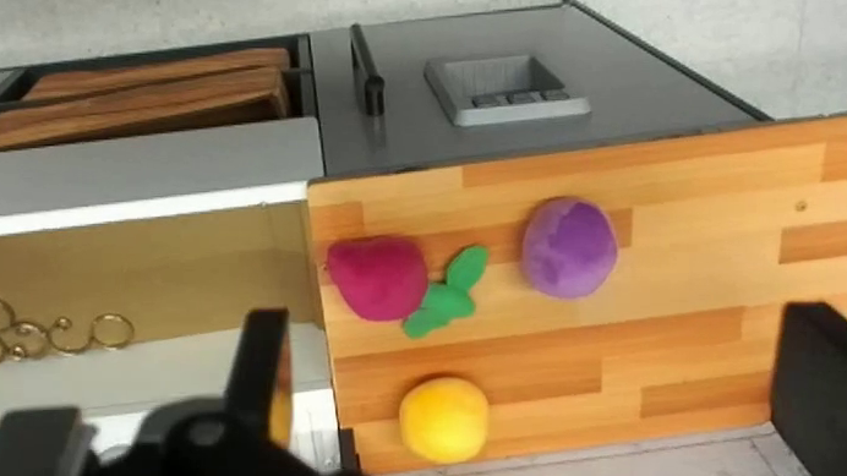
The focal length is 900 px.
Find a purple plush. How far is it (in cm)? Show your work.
Pixel: (568, 239)
Edge pixels: (569, 198), (569, 297)
Apparent size = 297 - 198 = 99 px
Actual size: about 6.8 cm
Distance = focal length * actual size / apparent size = 900 * 6.8 / 99 = 61.8 cm
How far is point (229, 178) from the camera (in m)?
0.65
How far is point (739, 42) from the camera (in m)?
1.20
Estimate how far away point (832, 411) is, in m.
0.14
